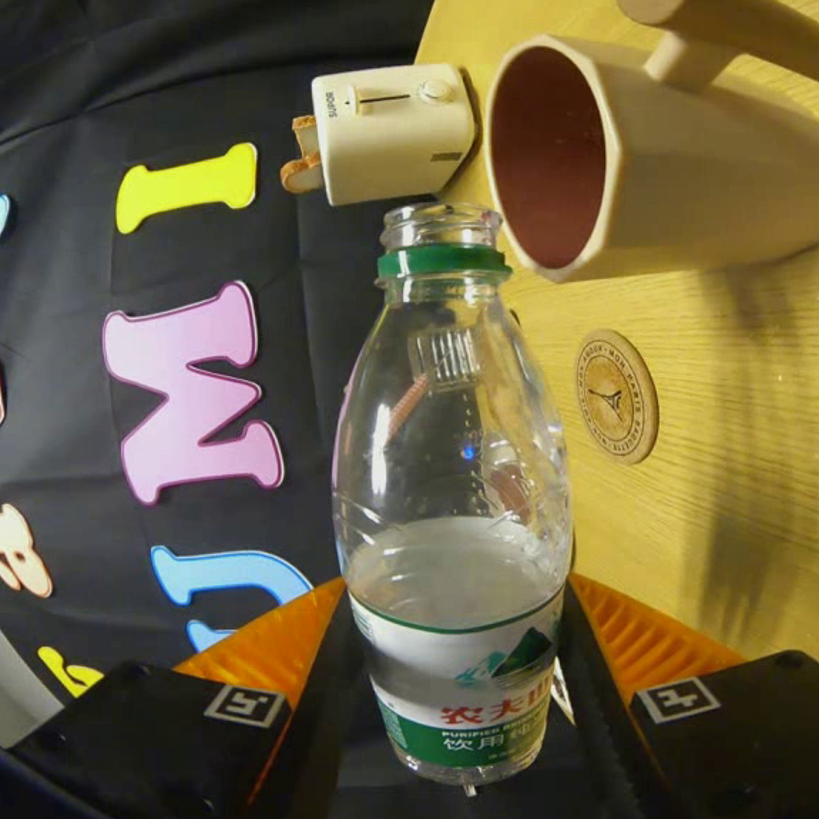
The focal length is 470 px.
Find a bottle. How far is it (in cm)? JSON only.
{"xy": [449, 452], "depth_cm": 9.6}
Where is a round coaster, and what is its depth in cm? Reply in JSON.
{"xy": [614, 381], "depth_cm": 28.4}
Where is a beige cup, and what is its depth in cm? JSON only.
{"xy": [664, 174], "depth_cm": 8.8}
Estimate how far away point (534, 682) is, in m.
0.10
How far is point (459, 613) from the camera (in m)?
0.09
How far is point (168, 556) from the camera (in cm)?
58.7
